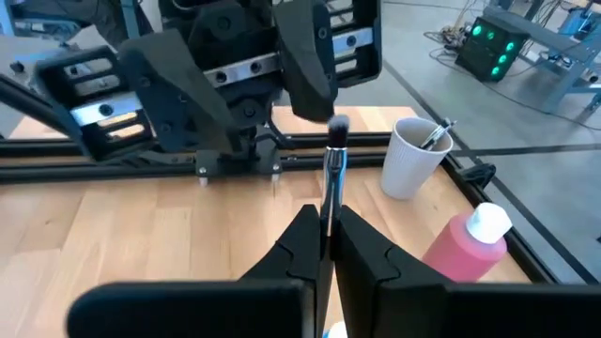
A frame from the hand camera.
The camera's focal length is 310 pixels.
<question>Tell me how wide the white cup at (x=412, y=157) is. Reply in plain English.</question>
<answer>About 74 millimeters, judging by the image.</answer>
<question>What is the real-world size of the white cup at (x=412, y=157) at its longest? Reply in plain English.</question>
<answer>Roughly 121 millimeters at its longest.</answer>
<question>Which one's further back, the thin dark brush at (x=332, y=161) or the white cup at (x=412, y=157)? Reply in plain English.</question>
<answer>Farther: the white cup</answer>
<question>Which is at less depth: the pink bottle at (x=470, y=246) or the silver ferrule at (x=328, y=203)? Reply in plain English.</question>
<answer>Closer: the silver ferrule</answer>
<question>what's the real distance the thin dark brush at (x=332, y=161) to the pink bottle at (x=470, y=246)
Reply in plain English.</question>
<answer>It's about 226 millimeters.</answer>
